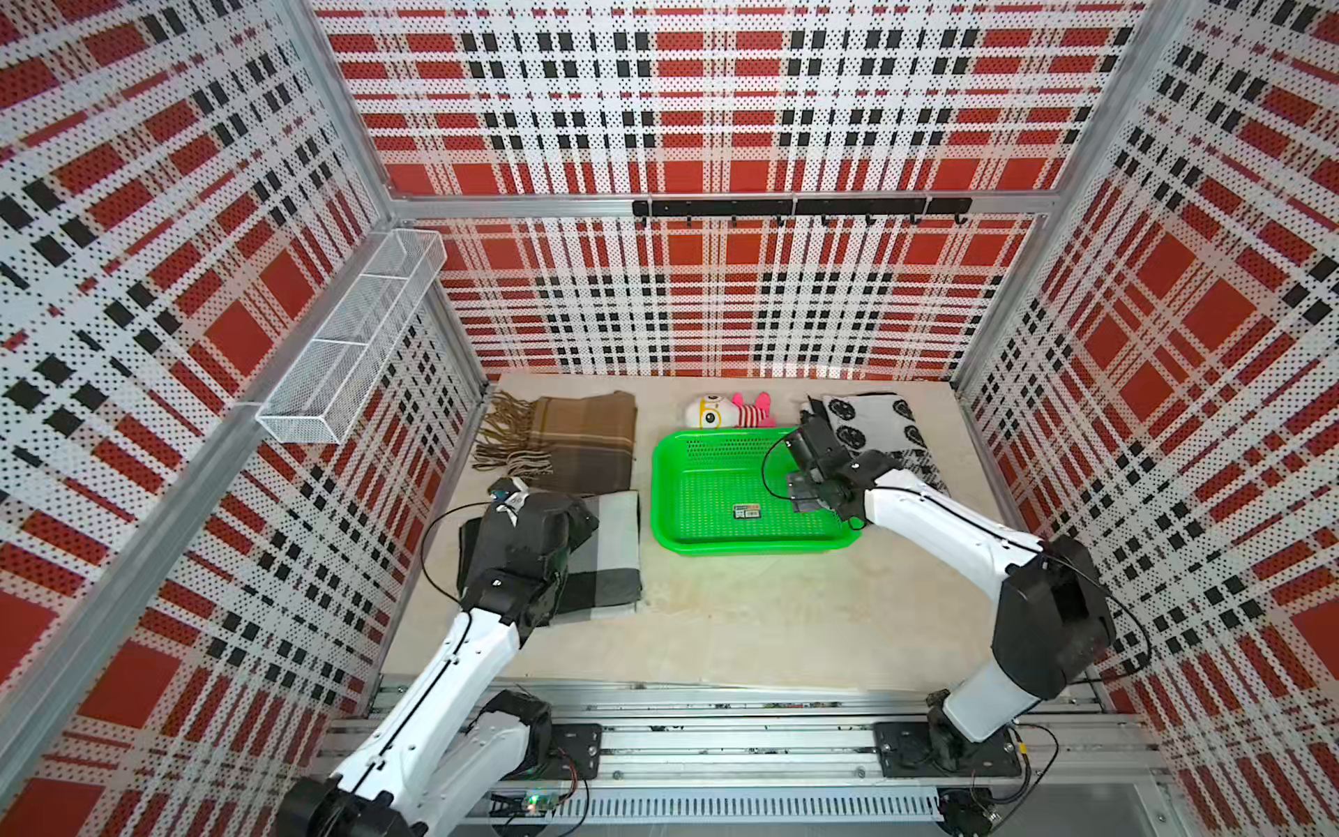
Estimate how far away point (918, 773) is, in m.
0.727
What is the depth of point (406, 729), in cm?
43.9
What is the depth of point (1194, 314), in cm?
68.7
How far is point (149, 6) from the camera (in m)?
0.530
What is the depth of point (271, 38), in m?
0.686
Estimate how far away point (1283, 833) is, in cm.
59.2
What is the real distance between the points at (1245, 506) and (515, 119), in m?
1.150
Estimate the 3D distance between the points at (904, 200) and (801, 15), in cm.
33.5
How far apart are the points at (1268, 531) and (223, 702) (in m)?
1.252
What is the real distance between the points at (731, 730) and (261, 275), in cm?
91.0
